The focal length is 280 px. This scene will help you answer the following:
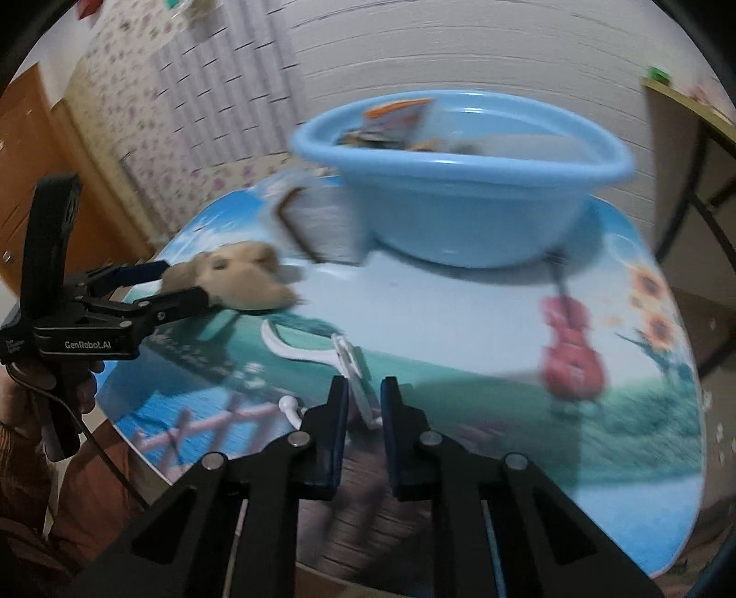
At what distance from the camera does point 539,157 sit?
10.2cm

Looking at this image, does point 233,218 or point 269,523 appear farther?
point 233,218

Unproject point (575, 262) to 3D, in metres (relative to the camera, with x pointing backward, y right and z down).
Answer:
(-0.172, 0.163, -0.037)

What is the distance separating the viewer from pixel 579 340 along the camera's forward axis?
0.442 feet

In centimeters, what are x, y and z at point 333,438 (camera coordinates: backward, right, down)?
(-8.1, -1.0, 4.0)

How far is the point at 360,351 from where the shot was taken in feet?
0.53

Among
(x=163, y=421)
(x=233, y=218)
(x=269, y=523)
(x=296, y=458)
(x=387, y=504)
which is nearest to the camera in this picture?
(x=269, y=523)

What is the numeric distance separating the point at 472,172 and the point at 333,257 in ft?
0.44

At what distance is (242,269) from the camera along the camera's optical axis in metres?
0.17

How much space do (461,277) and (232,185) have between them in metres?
1.09

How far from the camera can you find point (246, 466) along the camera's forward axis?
0.07 m

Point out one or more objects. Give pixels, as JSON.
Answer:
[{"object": "white plastic hanger", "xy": [318, 352]}]

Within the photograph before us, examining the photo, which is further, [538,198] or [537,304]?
[537,304]

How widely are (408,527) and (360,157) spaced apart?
6.44 inches

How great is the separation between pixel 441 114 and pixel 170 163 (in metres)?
1.26

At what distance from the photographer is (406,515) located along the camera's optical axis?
100 mm

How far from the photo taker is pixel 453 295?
0.575 ft

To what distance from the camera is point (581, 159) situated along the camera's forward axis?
0.317ft
